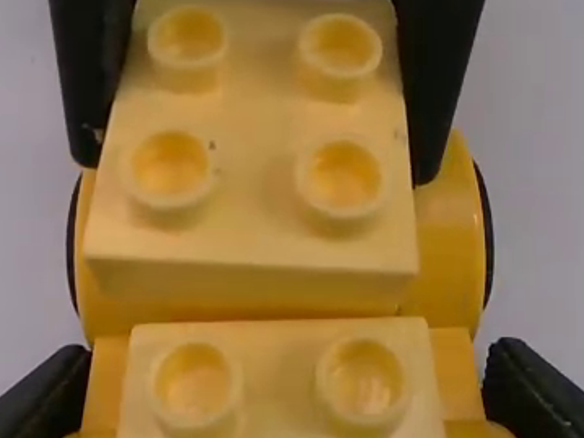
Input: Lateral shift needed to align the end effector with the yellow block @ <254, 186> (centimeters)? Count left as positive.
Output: 0.4
